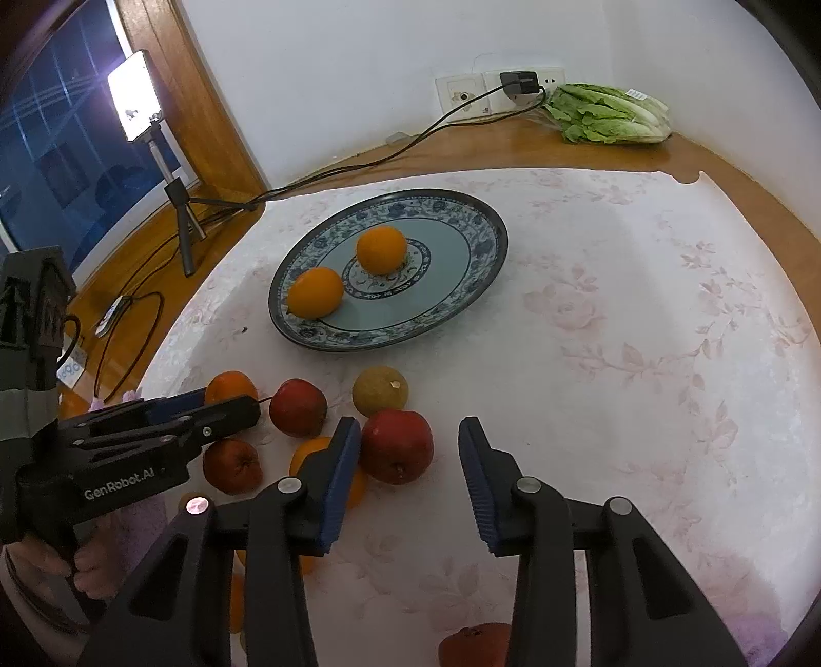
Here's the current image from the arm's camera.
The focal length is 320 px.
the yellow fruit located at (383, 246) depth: 20 centimetres
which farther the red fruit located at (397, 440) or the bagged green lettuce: the bagged green lettuce
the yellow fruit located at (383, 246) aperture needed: 3 centimetres
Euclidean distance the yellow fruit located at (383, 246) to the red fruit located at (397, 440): 13 centimetres
